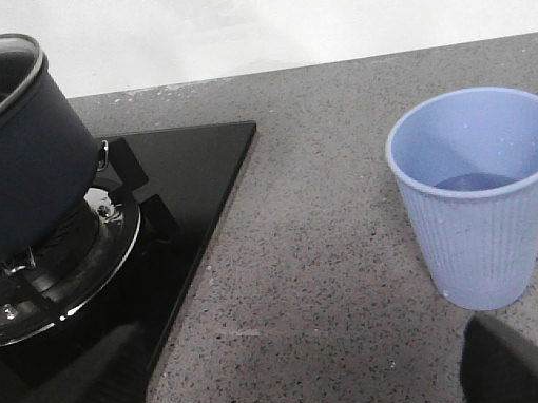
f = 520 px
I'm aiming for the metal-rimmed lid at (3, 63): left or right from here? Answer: To bring the tool in line with the metal-rimmed lid at (3, 63), nudge it left.
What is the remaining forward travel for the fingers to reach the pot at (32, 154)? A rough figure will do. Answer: The approach-axis offset between the TCP and the pot at (32, 154) is 22 cm.
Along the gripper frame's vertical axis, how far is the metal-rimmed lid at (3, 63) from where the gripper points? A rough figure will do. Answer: The up/down offset of the metal-rimmed lid at (3, 63) from the tool axis, in the tool frame, is 4 cm up.
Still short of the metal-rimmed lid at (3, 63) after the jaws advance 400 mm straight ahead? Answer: No
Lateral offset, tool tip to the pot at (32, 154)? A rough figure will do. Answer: The left/right displacement of the pot at (32, 154) relative to the tool tip is 17 cm left.
